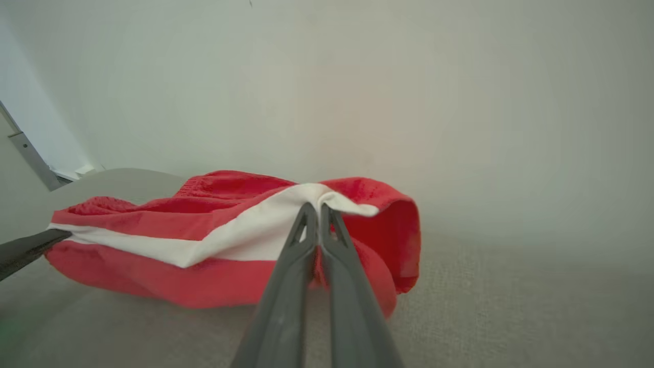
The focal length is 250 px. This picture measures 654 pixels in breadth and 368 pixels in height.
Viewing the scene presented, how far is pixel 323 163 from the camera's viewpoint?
47.3 centimetres

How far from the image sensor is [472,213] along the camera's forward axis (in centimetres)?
40.1

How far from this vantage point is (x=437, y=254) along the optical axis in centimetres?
25.6

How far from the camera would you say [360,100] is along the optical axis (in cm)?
38.9

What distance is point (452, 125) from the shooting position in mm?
351

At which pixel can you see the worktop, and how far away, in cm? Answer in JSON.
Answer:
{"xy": [485, 307], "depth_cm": 19.7}

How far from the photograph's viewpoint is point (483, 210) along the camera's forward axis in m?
0.392

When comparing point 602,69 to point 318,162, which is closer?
point 602,69

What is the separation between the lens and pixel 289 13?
0.367 metres

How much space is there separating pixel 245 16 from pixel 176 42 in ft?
0.594

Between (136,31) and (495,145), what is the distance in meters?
0.712

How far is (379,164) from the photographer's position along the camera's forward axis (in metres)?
0.427

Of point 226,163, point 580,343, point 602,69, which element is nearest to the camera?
point 580,343

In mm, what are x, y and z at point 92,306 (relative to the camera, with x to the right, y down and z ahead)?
(-214, 95, 218)

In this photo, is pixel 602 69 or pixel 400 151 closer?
pixel 602 69

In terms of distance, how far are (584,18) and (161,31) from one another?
660mm

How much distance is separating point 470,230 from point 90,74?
0.975m

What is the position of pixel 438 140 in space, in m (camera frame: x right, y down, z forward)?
(0.165, -0.092, 0.370)
